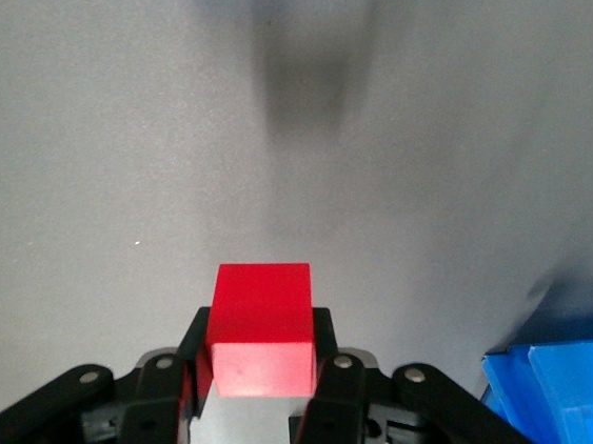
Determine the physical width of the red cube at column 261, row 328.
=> 3.5 cm.
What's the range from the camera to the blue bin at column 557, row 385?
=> 27.9 cm.
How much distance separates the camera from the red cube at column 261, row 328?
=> 13.2 cm.
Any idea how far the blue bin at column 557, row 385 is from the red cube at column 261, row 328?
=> 26.2 cm.
